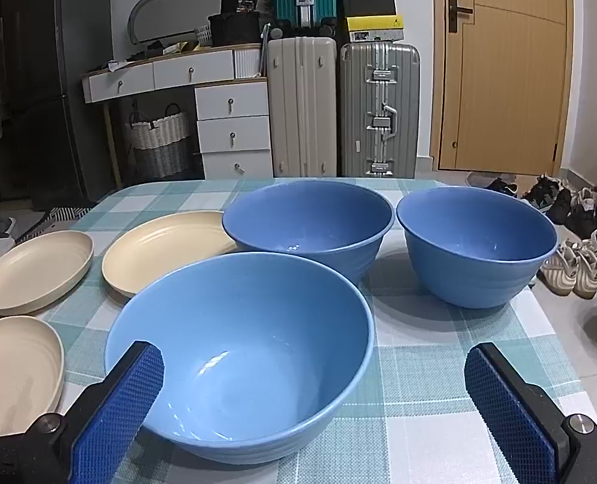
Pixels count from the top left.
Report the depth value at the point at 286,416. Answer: 24.1 cm
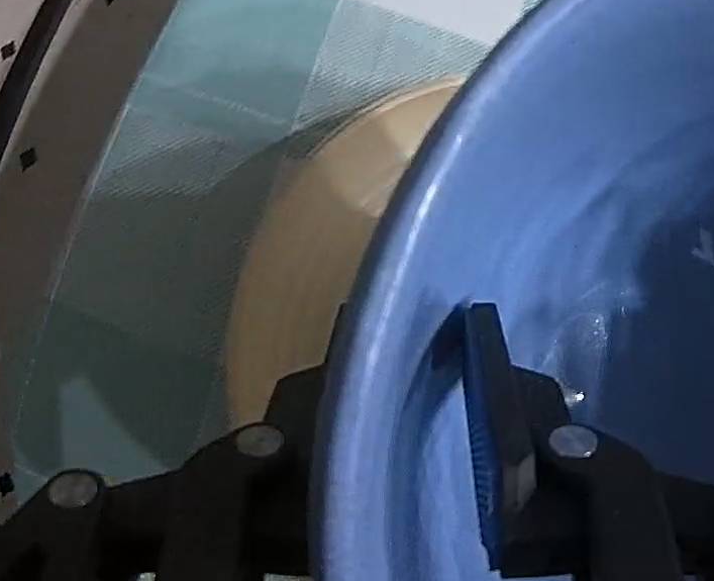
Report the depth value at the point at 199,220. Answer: 20.7 cm
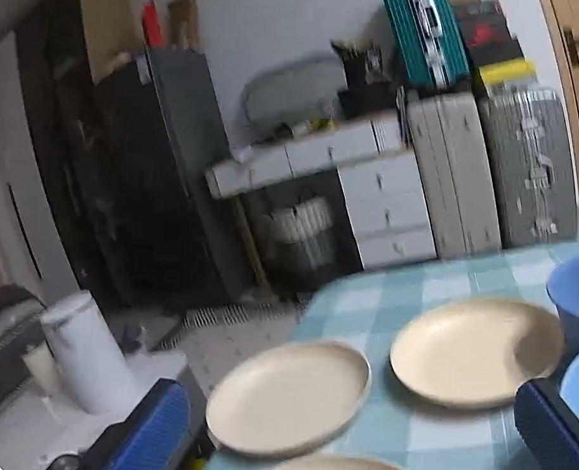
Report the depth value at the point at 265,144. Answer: 177.6 cm
